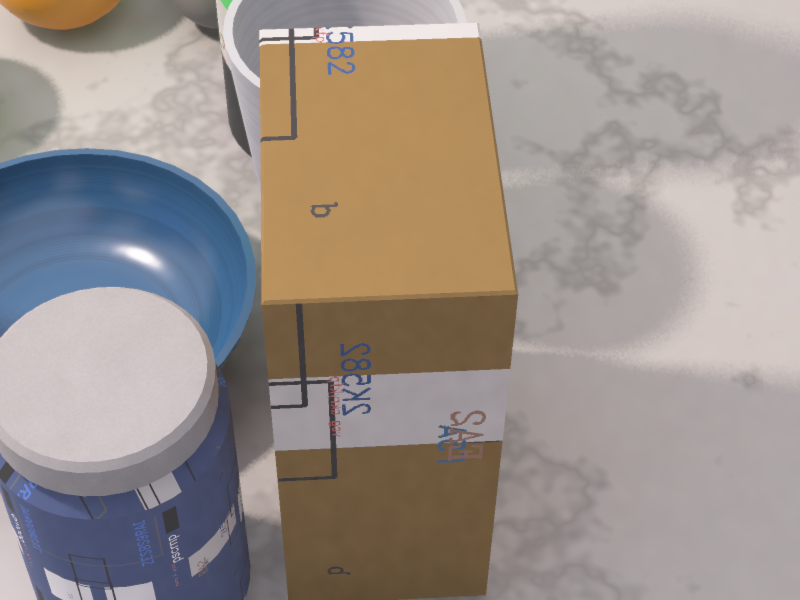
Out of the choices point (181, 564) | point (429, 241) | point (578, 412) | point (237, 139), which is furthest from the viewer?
point (237, 139)

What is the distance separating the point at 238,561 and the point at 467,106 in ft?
0.512

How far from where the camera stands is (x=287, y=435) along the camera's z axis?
42.7 cm

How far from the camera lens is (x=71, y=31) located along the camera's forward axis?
0.677m

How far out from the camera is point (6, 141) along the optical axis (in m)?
0.634

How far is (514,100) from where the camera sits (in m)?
0.652

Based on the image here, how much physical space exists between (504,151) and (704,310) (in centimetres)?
10.9

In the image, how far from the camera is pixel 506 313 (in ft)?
1.286

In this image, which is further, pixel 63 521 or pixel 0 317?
pixel 0 317

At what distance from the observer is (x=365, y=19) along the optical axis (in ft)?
1.809

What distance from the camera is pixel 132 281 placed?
0.581 meters

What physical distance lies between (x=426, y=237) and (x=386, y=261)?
0.013m

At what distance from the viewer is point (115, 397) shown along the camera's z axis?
41.1cm

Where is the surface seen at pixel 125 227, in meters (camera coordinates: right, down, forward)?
(-0.104, -0.027, 0.589)

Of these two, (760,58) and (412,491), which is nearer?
(412,491)

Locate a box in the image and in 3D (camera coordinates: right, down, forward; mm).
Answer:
[384,307], at (-4, 2, 387)

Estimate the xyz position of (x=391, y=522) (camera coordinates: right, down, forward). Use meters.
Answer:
(-0.003, 0.066, 0.465)

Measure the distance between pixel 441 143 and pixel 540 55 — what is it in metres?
0.264
